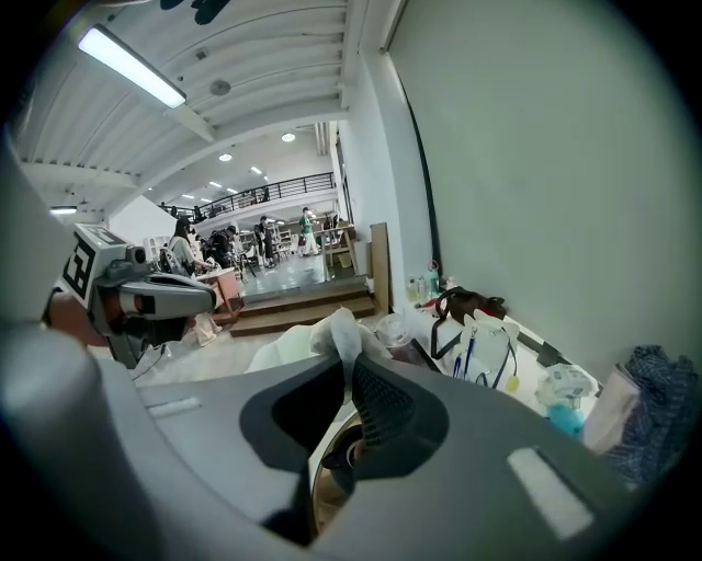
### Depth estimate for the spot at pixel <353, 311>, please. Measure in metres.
1.82

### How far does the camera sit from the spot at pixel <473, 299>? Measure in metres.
0.75

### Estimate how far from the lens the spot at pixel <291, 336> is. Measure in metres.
0.98

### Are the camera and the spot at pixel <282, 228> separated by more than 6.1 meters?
nope

